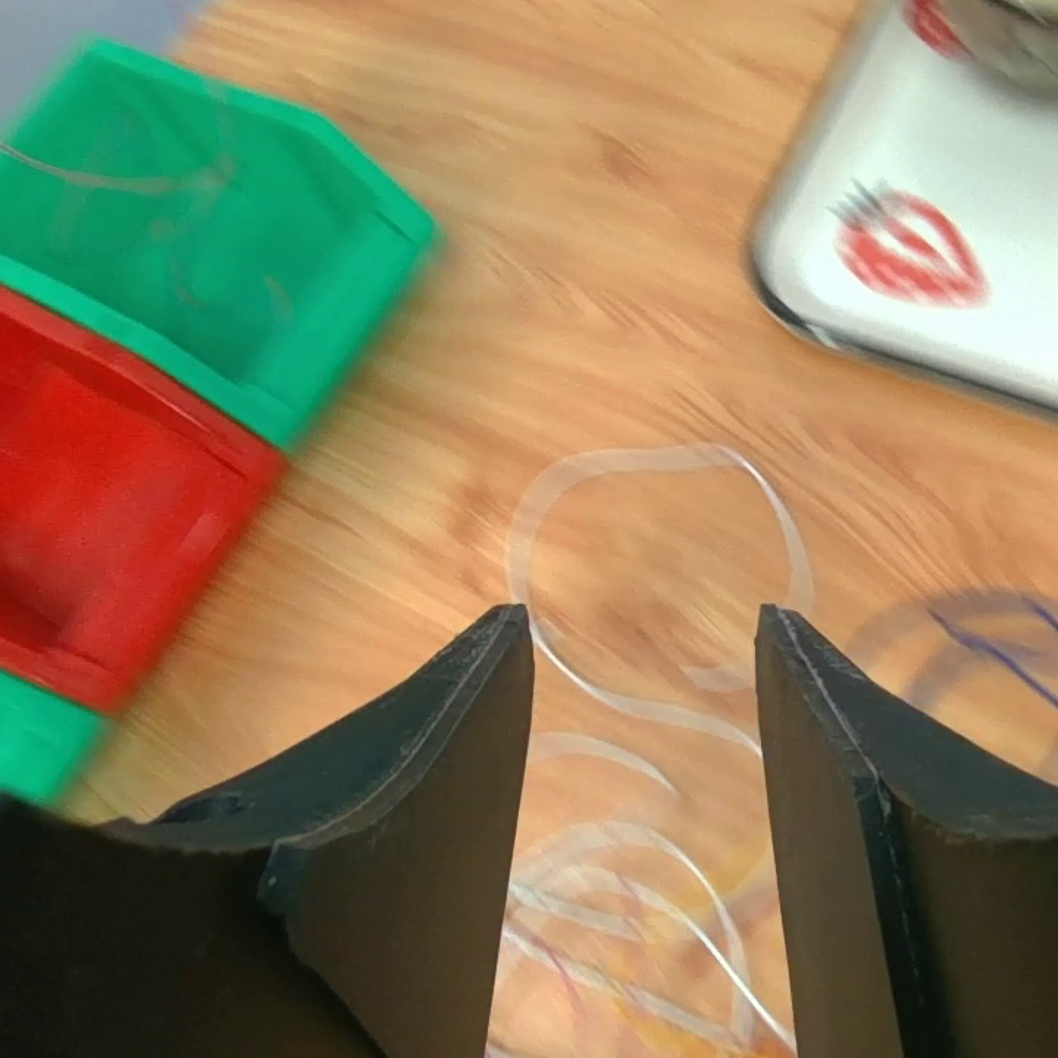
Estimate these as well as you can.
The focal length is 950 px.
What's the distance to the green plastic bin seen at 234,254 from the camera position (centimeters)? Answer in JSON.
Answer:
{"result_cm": 46.3}
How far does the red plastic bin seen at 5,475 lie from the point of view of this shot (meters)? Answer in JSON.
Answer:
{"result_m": 0.443}
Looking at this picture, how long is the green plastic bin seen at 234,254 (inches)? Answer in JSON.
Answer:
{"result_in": 7.3}
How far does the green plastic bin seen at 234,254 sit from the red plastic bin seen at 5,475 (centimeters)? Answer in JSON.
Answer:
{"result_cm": 15.0}
